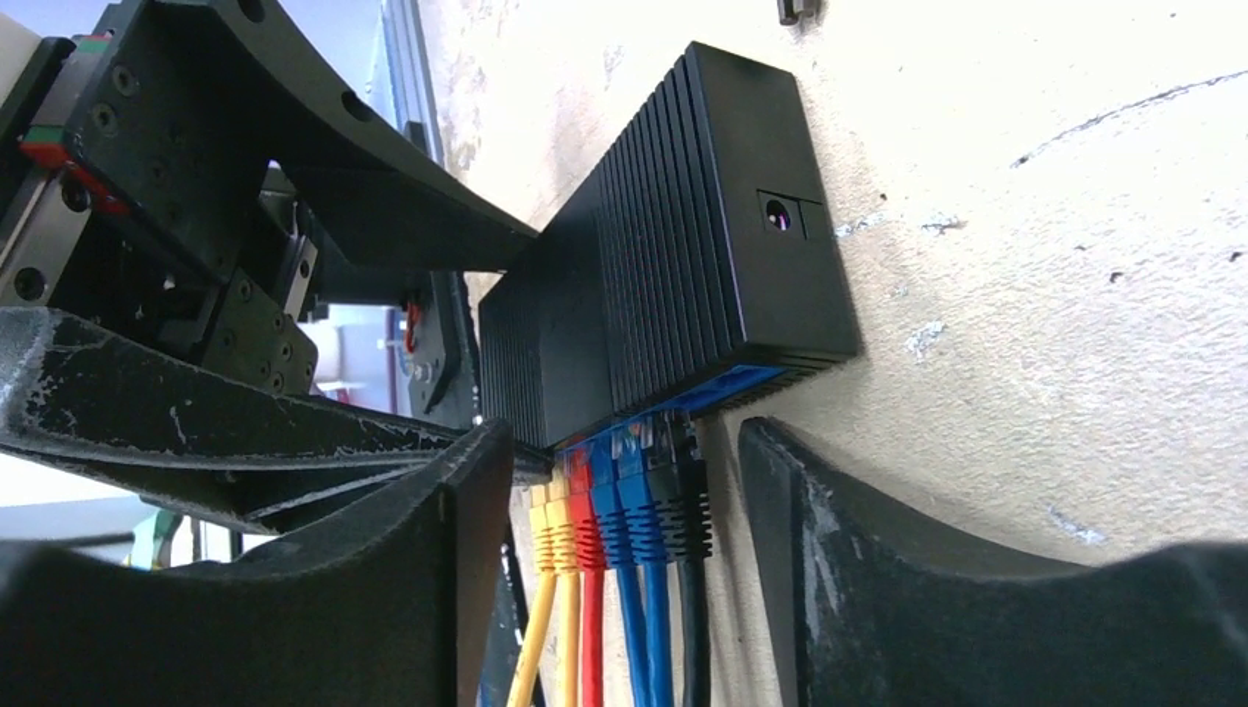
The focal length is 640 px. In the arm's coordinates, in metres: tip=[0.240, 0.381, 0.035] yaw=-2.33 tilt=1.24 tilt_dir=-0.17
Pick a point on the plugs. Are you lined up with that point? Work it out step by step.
Plugs: at (649, 508)
Going straight down, the gripper lands at: (653, 474)
Offset right in the picture: about -0.004 m
Offset up in the picture: about -0.009 m
Picture right, in the arm's axes = (cos(yaw), sin(yaw)) = (cos(-2.33), sin(-2.33)) = (-0.688, -0.725)
Picture up, in the arm's axes = (-sin(yaw), cos(yaw)) = (0.725, -0.688)
Move = offset right * picture right + offset up * picture up = -0.004 * (-0.688, -0.725) + (-0.009) * (0.725, -0.688) = (-0.004, 0.009) m
Target = tip + move = (0.240, 0.381) + (-0.004, 0.009) = (0.236, 0.390) m
Length of the move = sqrt((-0.004)^2 + 0.009^2) = 0.010 m
Lined up (within 0.02 m)? 0.010 < 0.02, so yes
